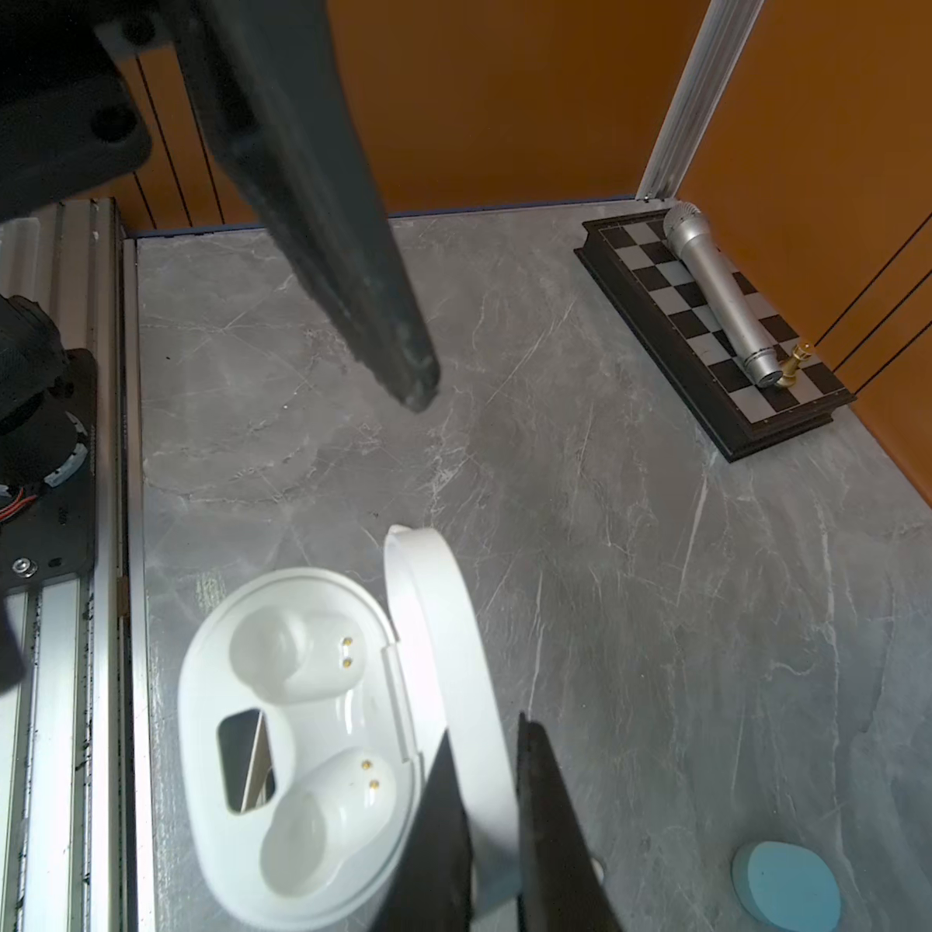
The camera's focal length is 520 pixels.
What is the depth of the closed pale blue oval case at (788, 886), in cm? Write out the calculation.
Actual size ≈ 6.3 cm
Edge pixels: (732, 886), (837, 886)
Apparent size = 837 − 732 = 105 px
Depth = focal length × actual size / apparent size = 520 × 6.3 / 105 = 31.2 cm
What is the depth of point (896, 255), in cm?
54.6
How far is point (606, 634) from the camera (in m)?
0.404
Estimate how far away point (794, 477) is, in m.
0.522
